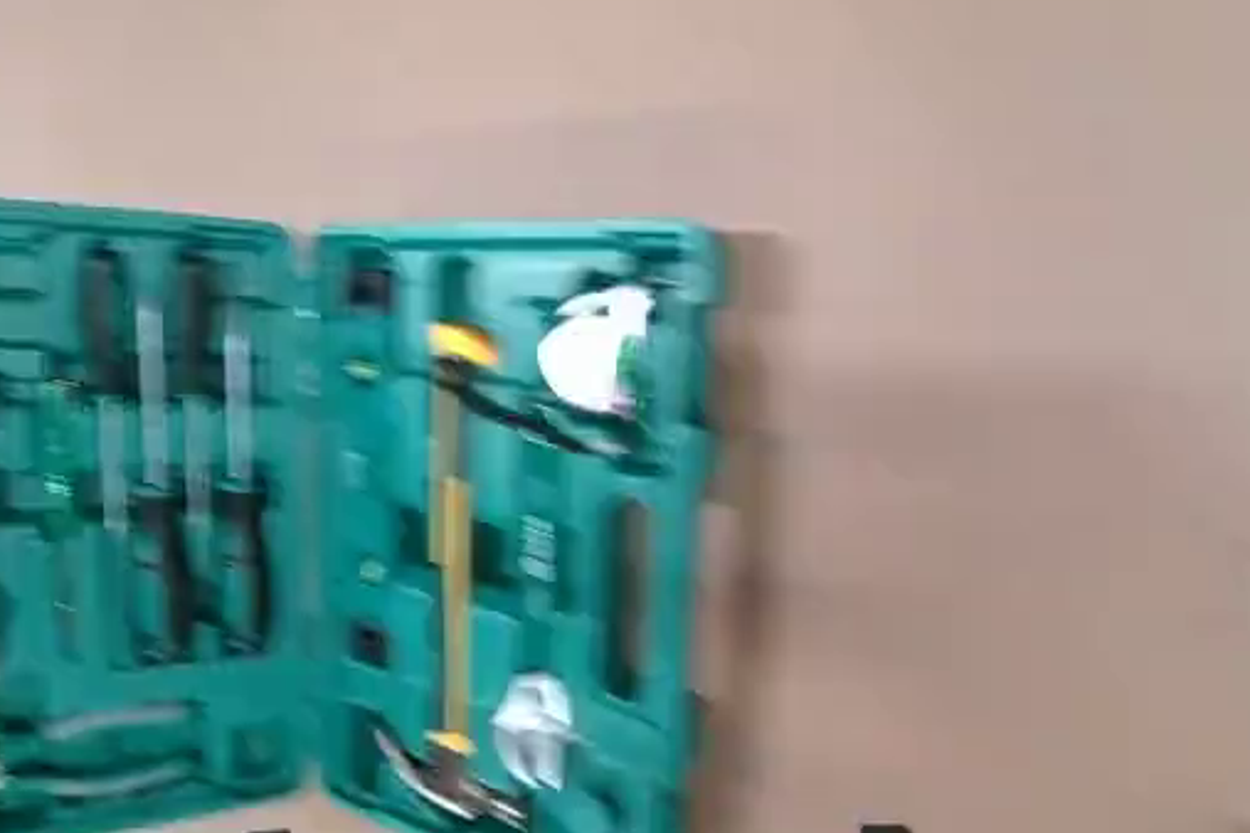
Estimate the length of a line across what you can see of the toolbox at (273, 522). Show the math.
Actual size ≈ 34.8 cm
Edges: (262, 796), (285, 230)
Apparent size = sqrt((285 - 262)^2 + (796 - 230)^2) = 566 px
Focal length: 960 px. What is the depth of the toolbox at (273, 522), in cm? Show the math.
Depth = focal length * actual size / apparent size = 960 * 34.8 / 566 = 59.0 cm
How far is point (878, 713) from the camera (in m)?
0.43
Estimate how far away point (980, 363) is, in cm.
38.7
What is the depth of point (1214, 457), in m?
0.35
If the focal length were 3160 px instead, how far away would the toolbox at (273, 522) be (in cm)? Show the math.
Depth = focal length * actual size / apparent size = 3160 * 34.8 / 566 = 194.3 cm
